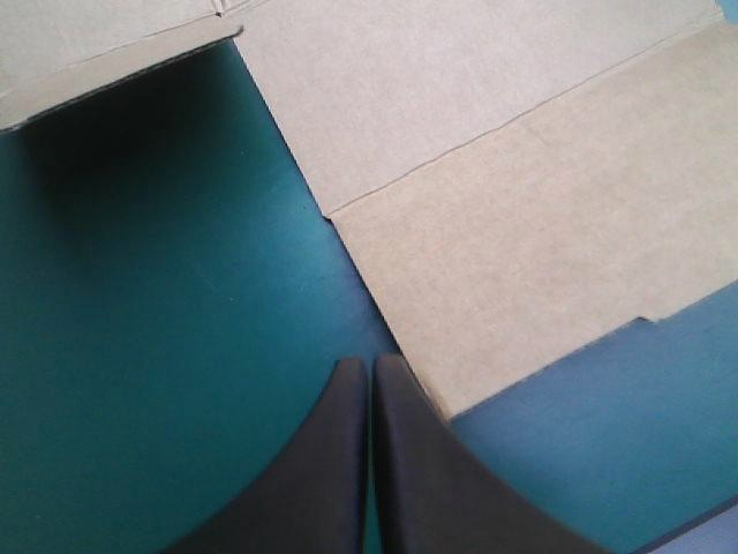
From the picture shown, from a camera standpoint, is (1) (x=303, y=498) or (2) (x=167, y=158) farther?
(2) (x=167, y=158)

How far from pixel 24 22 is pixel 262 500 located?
10.10 inches

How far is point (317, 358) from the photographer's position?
0.667 ft

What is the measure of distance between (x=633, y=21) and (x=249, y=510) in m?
0.229

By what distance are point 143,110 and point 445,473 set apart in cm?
20.4

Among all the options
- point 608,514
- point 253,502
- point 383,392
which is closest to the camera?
point 253,502

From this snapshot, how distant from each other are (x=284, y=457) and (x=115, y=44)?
21.5 centimetres

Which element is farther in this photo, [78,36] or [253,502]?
[78,36]

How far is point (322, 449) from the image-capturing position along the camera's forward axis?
8.1 cm

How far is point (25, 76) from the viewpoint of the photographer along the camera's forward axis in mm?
236

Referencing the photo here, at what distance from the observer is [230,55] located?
234mm

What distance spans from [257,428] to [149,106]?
134 millimetres

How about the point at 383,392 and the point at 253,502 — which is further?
the point at 383,392

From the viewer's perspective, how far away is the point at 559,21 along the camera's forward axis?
22.6 cm

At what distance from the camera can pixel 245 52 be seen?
0.233 meters

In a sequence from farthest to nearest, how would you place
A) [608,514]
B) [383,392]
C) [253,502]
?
[608,514] → [383,392] → [253,502]

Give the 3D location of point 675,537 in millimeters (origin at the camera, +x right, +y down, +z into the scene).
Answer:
(98, 91, 182)

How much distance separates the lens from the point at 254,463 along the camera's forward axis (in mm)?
197

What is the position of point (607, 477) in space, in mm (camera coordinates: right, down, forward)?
(79, 75, 188)

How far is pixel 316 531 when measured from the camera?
61 mm

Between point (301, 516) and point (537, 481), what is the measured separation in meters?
0.148

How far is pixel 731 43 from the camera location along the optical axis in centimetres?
21.8

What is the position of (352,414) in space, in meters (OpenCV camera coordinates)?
(-0.002, 0.027, 0.091)
